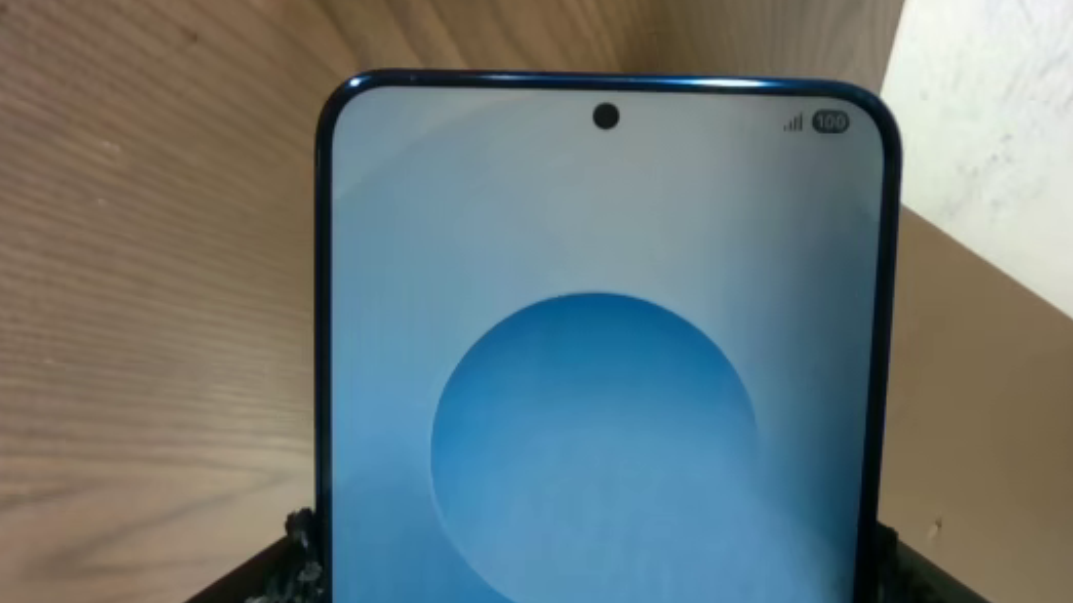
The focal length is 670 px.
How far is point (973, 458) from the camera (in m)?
0.788
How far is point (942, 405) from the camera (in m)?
0.810
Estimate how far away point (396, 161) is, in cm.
8.8
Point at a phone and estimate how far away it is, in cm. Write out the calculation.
Location: (606, 238)
Endpoints: (316, 389), (883, 389)
Apparent size = 883 - 316 = 567 px
True size: about 7.8 cm
Depth = focal length * true size / apparent size = 670 * 7.8 / 567 = 9.2 cm
